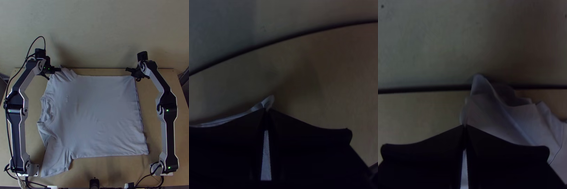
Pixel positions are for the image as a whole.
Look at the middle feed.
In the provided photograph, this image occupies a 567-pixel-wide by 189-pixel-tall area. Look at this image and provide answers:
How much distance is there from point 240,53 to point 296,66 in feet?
0.279

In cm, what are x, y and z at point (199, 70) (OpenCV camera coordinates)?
(-12.2, -3.2, 14.3)

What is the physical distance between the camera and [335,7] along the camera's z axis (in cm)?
11.5

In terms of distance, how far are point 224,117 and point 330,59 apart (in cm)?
14.3

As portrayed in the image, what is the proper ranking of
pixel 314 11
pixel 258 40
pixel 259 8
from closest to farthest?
pixel 259 8 → pixel 314 11 → pixel 258 40

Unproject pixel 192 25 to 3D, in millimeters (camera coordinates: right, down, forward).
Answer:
(-90, -68, 81)

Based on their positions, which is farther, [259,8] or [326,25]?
[326,25]

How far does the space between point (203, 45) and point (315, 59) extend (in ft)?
0.456

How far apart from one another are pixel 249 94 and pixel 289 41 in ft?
0.264

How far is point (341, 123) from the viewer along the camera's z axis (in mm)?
122

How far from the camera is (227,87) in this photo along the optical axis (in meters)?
0.132

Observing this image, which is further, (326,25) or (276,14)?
(326,25)

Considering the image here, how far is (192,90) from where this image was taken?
5.27 inches

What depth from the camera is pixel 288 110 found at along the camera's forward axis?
0.413 ft

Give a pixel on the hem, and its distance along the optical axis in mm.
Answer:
(268, 102), 126 mm

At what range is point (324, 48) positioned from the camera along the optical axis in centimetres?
13.5

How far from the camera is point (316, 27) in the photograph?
0.148 metres

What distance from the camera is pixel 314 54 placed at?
0.134 m
